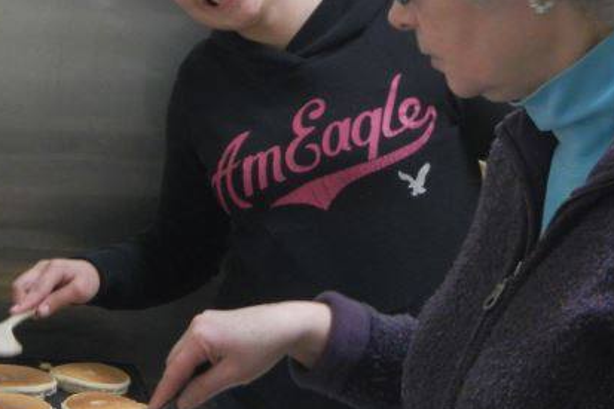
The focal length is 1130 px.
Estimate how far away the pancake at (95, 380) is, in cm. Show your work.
Edges: (52, 377), (130, 378)
True size: about 10.5 cm
Size in pixels = sqrt((130 - 52)^2 + (378 - 377)^2) = 78 px
Distance = focal length * true size / size in pixels = 1130 * 10.5 / 78 = 152.1 cm
